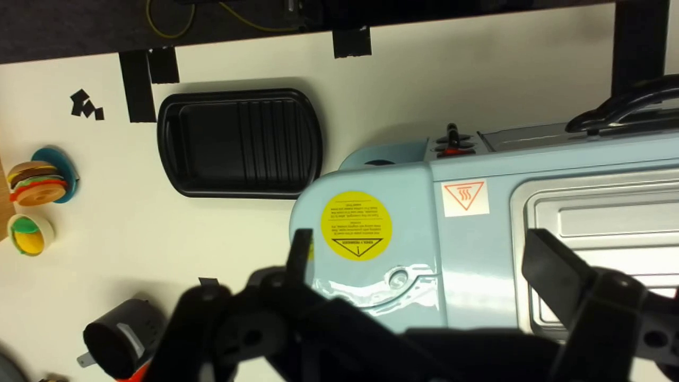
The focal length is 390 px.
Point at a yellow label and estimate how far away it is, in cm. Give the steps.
Pixel: (354, 218)
Opposite edges: (321, 226), (391, 226)
Span in the image = 391 - 321 = 70 px
Actual span ~ 6.5 cm
Depth = focal length * actual span / span in the image = 390 * 6.5 / 70 = 36.2 cm
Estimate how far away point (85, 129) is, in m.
0.66
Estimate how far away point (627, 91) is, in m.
0.29
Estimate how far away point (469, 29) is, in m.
0.47
